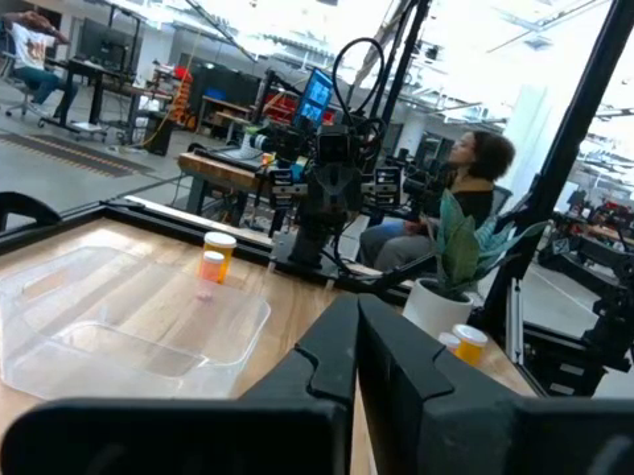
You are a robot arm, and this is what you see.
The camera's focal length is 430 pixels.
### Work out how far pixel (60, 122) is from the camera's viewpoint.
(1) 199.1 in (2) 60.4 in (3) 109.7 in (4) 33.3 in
1

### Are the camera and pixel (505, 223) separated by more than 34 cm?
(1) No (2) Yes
2

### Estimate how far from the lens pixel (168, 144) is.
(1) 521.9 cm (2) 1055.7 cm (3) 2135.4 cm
1

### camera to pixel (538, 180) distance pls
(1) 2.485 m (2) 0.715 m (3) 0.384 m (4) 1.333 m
2

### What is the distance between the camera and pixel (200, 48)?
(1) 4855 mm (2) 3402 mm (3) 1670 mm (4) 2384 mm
1

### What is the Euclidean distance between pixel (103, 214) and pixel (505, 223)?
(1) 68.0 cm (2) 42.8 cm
1

